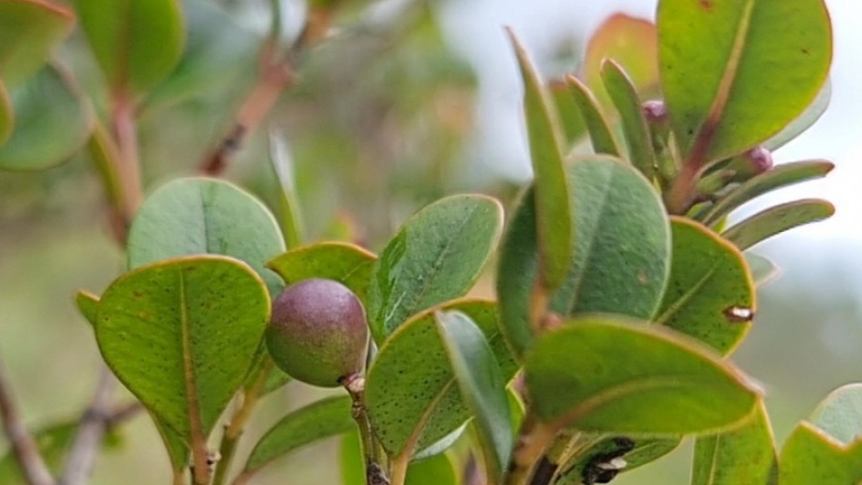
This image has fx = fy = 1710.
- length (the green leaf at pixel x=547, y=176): 0.8 inches
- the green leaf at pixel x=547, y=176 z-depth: 5.1 inches
